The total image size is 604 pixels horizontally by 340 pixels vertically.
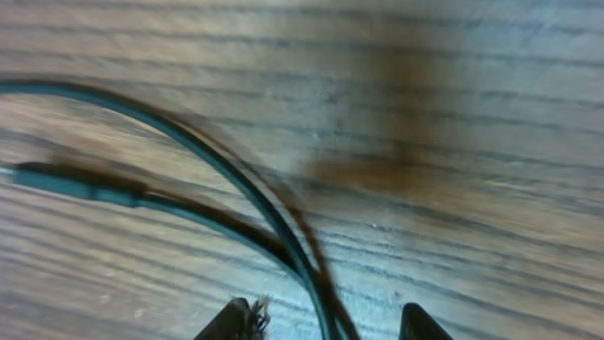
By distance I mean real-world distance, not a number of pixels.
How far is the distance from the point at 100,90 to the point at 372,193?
0.085 metres

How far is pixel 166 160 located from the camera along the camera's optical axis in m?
0.126

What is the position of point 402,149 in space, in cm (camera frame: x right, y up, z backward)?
(2.7, 0.6, -10.9)

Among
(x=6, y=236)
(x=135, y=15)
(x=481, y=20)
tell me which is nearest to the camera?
(x=481, y=20)

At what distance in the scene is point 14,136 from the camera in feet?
0.447

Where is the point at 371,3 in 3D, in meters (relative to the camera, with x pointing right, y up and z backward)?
(0.017, 0.042, -0.102)

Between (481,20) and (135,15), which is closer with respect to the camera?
(481,20)

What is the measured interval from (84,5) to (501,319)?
0.488 feet

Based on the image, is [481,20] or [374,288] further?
[374,288]

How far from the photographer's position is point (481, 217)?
0.357 feet

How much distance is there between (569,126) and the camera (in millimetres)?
98

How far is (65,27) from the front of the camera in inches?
4.82

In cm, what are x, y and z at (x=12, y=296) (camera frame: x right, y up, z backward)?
(-10.4, -4.5, -15.4)

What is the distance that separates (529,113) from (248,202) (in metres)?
0.081

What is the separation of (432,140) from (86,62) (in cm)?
10.1

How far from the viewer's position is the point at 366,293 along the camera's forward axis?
12.2cm

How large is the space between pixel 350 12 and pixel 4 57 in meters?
0.105

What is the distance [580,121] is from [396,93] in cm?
4.6

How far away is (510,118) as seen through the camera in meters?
0.101

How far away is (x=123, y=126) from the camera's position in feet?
0.415

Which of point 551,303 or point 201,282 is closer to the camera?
point 551,303

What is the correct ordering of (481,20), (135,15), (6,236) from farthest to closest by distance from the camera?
(6,236) → (135,15) → (481,20)

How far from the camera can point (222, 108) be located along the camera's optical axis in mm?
118
